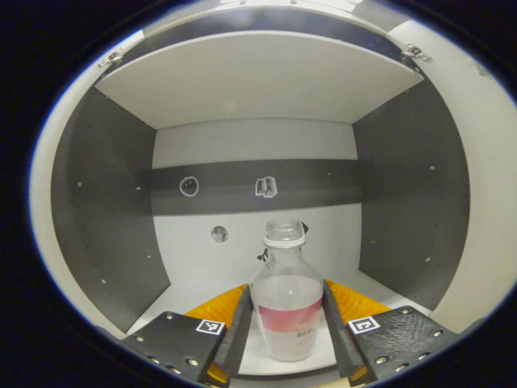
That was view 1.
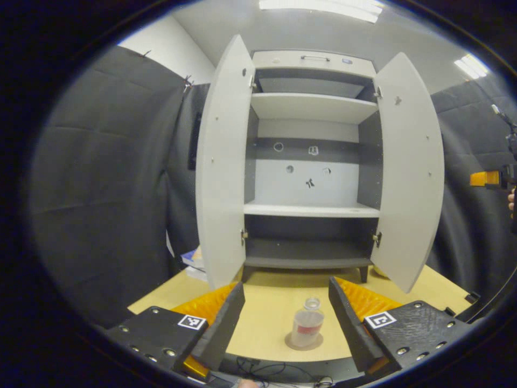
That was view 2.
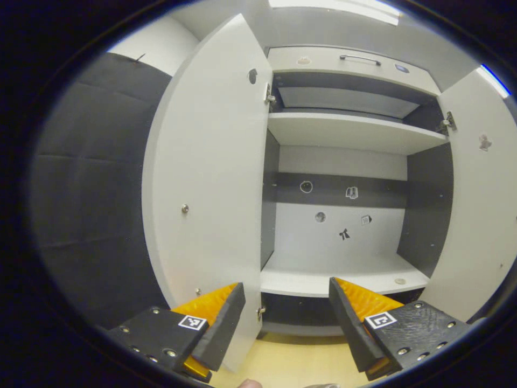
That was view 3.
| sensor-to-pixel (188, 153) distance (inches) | 6.1 |
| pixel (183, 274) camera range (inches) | 5.9 |
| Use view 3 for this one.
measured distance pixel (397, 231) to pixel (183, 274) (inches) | 26.9 |
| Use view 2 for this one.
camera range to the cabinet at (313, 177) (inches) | 30.3 |
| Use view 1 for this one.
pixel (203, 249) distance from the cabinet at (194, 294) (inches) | 5.4 |
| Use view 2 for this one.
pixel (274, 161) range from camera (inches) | 31.2 |
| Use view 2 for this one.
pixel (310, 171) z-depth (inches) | 30.2 |
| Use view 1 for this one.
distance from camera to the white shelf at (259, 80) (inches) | 8.7 |
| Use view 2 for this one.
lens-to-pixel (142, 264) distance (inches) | 32.1 |
